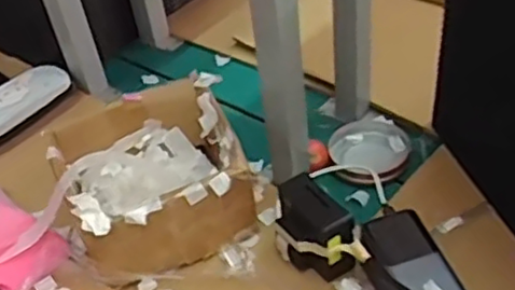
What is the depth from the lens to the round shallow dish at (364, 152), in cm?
76.4
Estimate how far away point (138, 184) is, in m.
0.650
